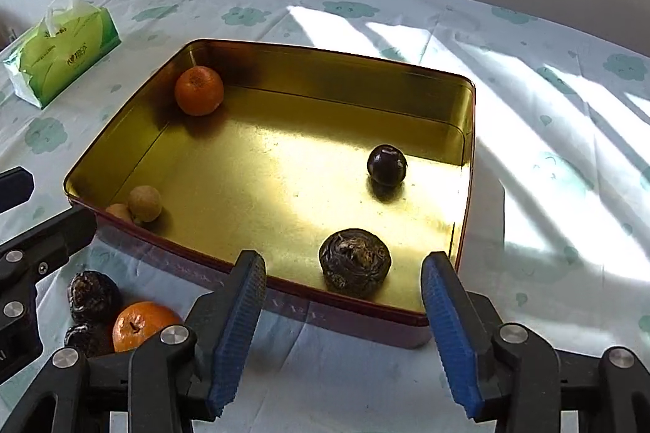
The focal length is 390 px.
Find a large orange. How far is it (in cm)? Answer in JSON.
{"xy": [200, 85], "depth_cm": 29.3}
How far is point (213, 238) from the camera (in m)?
0.234
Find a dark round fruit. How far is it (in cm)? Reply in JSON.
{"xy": [95, 300], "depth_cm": 18.0}
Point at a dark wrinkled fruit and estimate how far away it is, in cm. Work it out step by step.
Position in the image: (352, 254)
Edge pixels: (321, 246), (384, 277)
Apparent size = sqrt((384 - 321)**2 + (277 - 246)**2) = 70 px
Physical size ~ 3.8 cm
Distance from the camera = focal length * physical size / apparent size = 390 * 3.8 / 70 = 21.2 cm
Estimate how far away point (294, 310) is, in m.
0.202
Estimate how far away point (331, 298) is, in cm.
15.6
